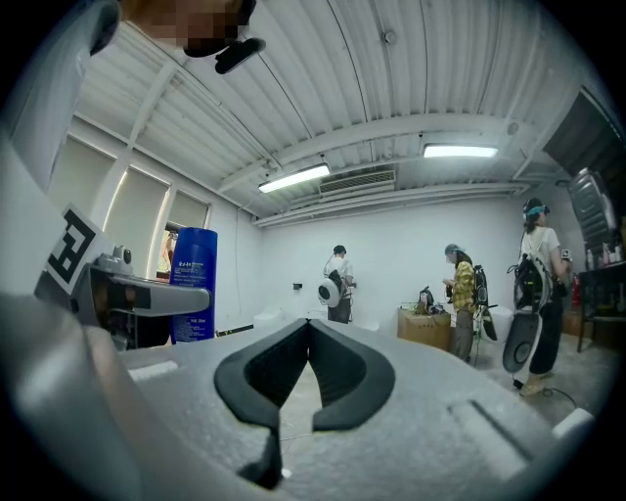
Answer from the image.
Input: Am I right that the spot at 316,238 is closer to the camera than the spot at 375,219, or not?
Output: no
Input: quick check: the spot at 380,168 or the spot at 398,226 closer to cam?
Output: the spot at 380,168
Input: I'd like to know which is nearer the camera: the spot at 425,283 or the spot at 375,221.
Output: the spot at 425,283
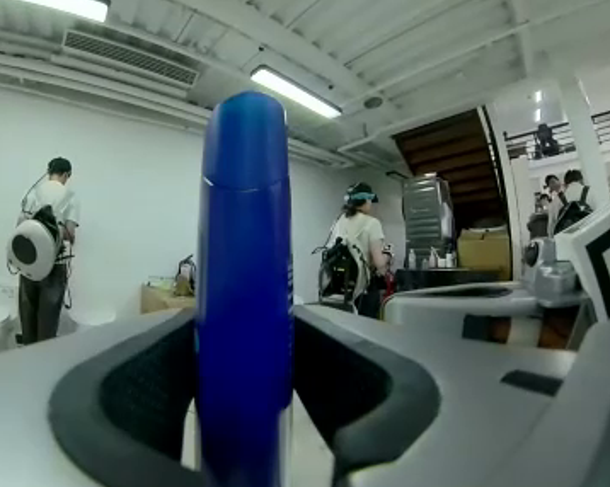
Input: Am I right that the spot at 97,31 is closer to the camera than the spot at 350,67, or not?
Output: yes
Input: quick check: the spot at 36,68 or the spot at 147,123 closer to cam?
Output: the spot at 36,68
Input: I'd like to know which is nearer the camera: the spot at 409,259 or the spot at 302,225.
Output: the spot at 409,259
